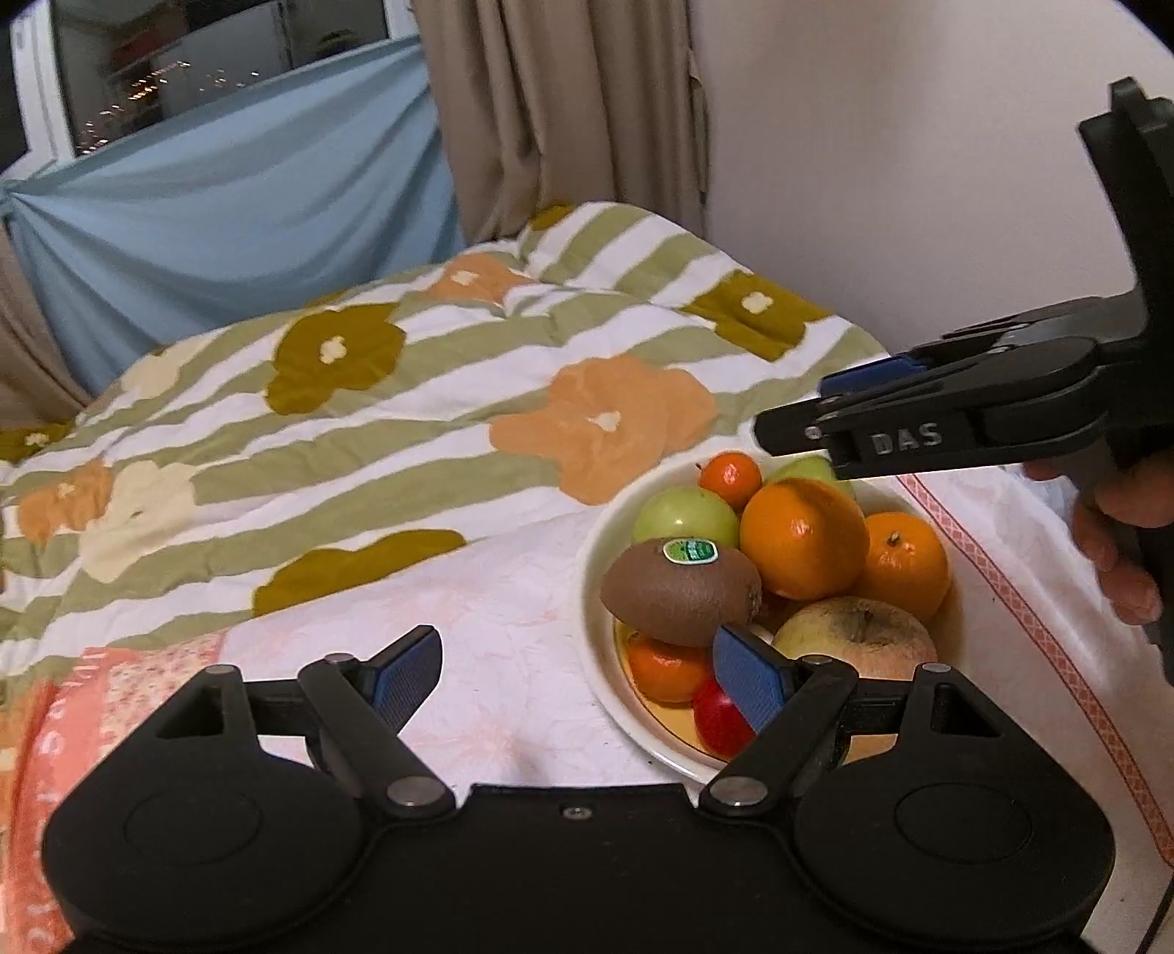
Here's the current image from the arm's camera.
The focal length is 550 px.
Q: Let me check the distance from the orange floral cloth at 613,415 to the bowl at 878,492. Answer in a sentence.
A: The distance of the orange floral cloth at 613,415 from the bowl at 878,492 is about 42.8 cm.
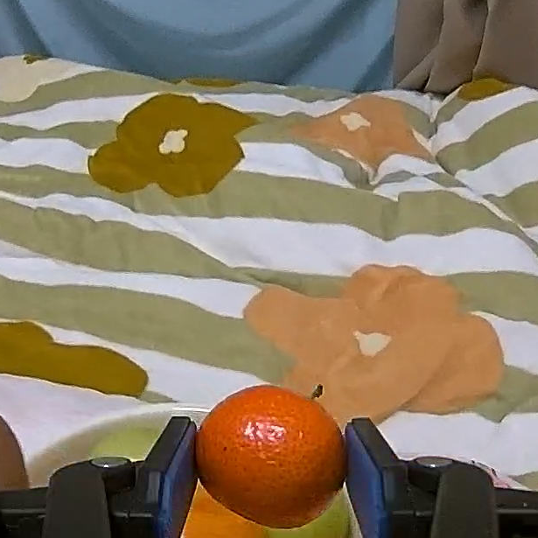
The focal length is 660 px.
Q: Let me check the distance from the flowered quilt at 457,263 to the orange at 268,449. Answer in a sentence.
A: The distance of the flowered quilt at 457,263 from the orange at 268,449 is about 67.7 cm.
